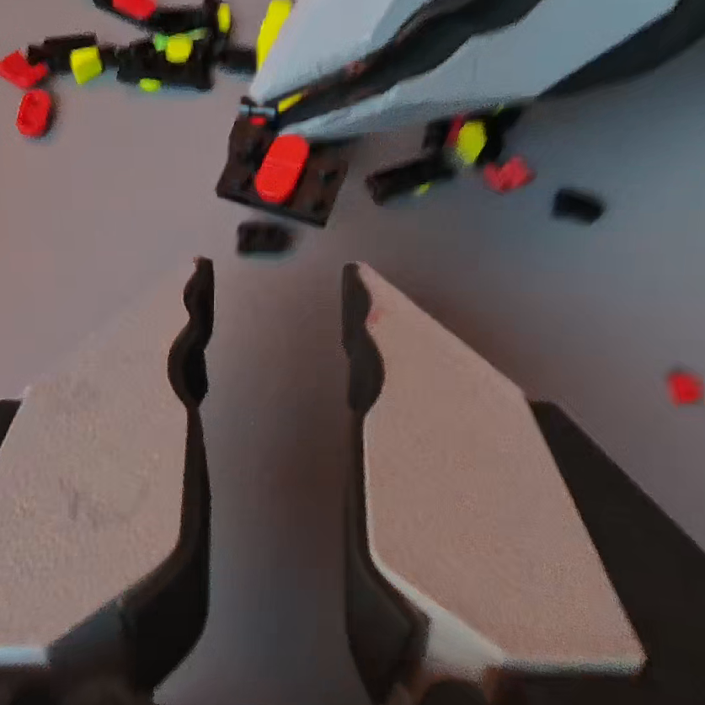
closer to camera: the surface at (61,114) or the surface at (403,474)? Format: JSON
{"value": "surface at (403,474)"}
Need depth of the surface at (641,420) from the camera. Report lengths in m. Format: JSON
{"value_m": 0.198}
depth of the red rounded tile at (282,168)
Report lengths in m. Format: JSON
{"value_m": 0.149}
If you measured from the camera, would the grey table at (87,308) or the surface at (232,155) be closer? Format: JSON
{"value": "surface at (232,155)"}
